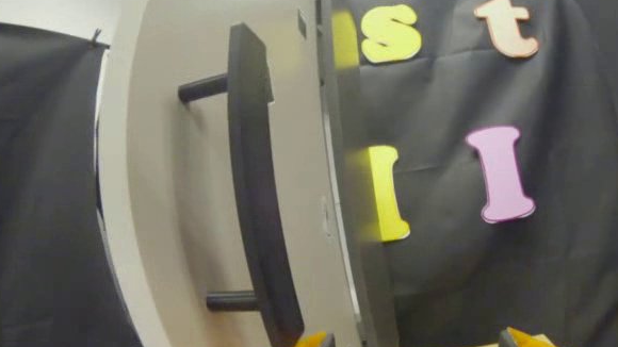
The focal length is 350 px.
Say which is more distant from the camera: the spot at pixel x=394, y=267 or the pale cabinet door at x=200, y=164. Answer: The spot at pixel x=394, y=267.
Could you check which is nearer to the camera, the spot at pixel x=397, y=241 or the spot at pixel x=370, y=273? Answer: The spot at pixel x=370, y=273.
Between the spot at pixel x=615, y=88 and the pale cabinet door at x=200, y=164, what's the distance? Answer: Around 1128 mm.
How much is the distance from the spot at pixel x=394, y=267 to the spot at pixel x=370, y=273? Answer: Around 497 mm.
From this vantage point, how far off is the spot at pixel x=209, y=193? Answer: Around 152 mm.
